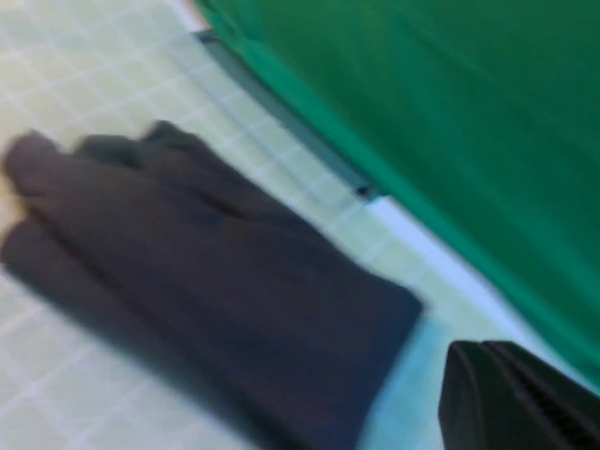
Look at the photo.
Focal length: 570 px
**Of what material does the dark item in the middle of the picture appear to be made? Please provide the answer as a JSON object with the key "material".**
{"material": "fabric"}

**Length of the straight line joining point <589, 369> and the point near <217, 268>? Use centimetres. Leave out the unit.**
42.8

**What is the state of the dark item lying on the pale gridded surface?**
Folded and lying flat.

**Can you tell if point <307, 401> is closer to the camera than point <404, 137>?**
Yep.

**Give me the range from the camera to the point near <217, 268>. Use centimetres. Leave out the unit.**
45.5

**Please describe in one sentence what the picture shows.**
The blurry picture shows a dark piece of folded fabric lying on a pale surface with a grid pattern, beside a large green covering, with a dark object at the lower right edge.

